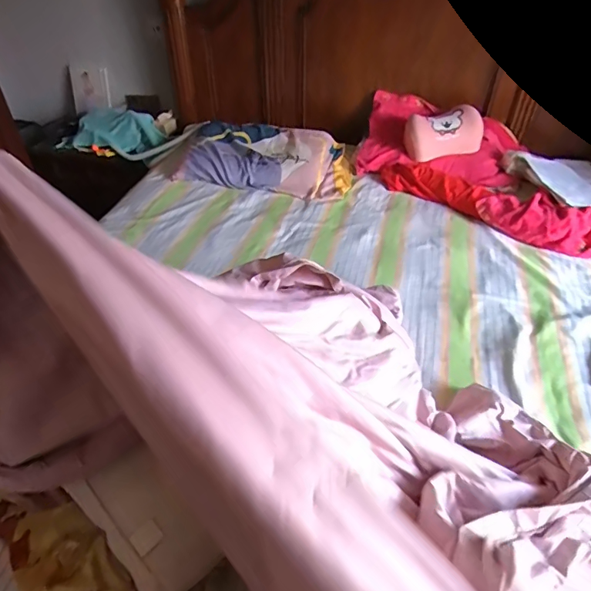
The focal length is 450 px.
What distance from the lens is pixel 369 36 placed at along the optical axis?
1819mm

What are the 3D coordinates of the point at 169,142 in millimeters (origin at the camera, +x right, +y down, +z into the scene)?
(-533, -642, 1902)

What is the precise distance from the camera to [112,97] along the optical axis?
2203mm

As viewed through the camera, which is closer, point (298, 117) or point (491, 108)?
point (491, 108)

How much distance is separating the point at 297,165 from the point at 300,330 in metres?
1.085

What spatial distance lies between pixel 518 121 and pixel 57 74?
2142 millimetres

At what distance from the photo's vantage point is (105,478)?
0.601 meters

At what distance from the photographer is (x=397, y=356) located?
0.821 metres

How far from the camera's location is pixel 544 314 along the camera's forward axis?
45.81 inches

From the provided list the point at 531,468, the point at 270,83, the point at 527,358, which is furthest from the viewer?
the point at 270,83

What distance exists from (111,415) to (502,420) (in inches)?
26.45

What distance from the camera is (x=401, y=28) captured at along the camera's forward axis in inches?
68.67

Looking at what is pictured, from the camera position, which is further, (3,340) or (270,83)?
(270,83)

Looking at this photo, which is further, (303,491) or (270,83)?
(270,83)

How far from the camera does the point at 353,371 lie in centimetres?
75.0

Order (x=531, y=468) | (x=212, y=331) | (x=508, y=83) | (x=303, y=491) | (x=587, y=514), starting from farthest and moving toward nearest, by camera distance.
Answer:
(x=508, y=83) → (x=531, y=468) → (x=587, y=514) → (x=212, y=331) → (x=303, y=491)

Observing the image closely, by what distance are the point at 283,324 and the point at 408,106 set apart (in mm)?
1401

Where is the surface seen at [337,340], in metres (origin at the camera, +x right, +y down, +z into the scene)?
(0.072, 0.077, 0.776)

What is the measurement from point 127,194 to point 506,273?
1352 mm

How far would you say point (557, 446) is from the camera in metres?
0.709

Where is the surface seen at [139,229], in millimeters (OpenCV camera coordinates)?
(-520, -221, 1502)

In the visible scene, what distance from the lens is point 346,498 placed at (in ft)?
1.169

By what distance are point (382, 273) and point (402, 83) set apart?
3.083ft
